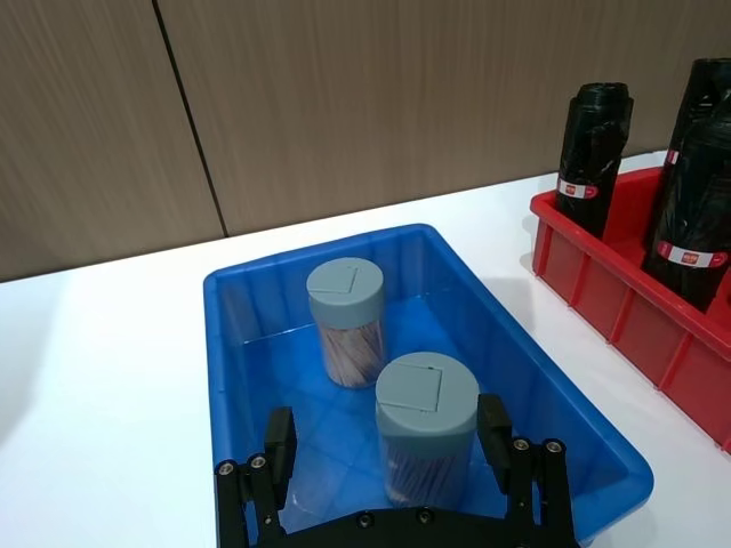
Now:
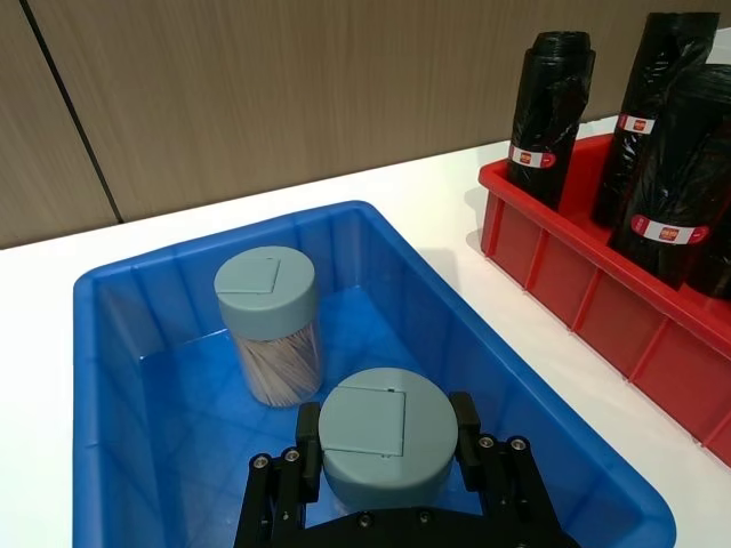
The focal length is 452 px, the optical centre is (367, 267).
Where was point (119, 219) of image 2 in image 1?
[225, 234]
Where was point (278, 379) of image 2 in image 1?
[350, 363]
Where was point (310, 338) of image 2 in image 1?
[377, 331]
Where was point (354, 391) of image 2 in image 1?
[408, 365]
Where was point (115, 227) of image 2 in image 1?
[223, 240]
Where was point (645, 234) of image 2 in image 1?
[669, 258]
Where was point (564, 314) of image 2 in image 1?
[604, 328]
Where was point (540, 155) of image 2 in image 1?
[584, 188]
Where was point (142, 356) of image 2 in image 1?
[245, 341]
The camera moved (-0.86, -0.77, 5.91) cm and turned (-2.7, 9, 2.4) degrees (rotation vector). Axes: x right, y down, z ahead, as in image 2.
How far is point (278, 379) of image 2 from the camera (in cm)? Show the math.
Match in image 1: (350, 363)
Lens distortion: small
With the camera's turn undone = (350, 363) rotated by (2.7, -9, -2.4) degrees = (282, 345)
Parallax in y = 345 − 379 = -34 px
Pixels from centre = 345 − 267 = 78 px
Depth = (focal length × move down − pixels from centre × move ahead) ÷ parallax = (452 × (-0.77) − 78 × 5.91) ÷ (-34) = (-348.04 − 460.98) ÷ (-34) = -809.02 ÷ (-34) = 23.8 cm
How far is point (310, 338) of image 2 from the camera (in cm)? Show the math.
Match in image 1: (377, 331)
Lens distortion: small
With the camera's turn undone = (377, 331) rotated by (2.7, -9, -2.4) degrees = (308, 311)
Parallax in y = 311 − 338 = -27 px
Pixels from centre = 311 − 267 = 44 px
Depth = (focal length × move down − pixels from centre × move ahead) ÷ parallax = (452 × (-0.77) − 44 × 5.91) ÷ (-27) = (-348.04 − 260.04) ÷ (-27) = -608.08 ÷ (-27) = 22.5 cm
